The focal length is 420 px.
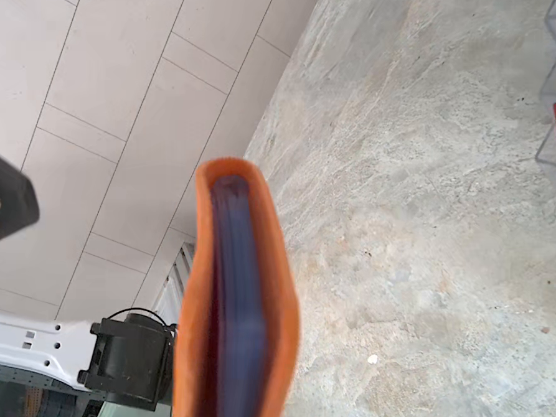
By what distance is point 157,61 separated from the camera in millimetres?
654

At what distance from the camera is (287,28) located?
0.71 metres

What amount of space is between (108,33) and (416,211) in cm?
51.6

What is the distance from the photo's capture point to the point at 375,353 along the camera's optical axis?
1.063 feet

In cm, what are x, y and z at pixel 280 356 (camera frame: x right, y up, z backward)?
(0.0, -2.2, -6.4)

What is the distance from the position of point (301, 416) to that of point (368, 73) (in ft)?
1.08

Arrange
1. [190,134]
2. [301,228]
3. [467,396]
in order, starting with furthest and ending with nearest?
[190,134] > [301,228] > [467,396]

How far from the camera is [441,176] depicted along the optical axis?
33.8 centimetres

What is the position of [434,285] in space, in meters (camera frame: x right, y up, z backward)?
(0.107, -0.053, -0.307)

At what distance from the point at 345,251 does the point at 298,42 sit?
1.228 ft

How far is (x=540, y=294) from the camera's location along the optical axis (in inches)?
9.85

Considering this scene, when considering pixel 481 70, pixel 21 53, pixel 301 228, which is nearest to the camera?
pixel 481 70

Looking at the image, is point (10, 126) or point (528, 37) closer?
point (528, 37)

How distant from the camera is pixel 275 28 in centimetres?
70.1

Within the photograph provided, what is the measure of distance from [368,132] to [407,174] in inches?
3.16

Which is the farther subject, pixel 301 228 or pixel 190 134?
pixel 190 134

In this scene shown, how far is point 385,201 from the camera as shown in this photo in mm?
376

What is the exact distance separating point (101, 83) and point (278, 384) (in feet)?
2.17

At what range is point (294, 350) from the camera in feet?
0.21

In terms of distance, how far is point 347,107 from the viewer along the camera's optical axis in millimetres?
478

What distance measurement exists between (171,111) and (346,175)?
366 millimetres

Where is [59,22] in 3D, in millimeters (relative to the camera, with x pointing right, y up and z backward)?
(-319, 250, -590)

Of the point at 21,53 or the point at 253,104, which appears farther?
the point at 253,104
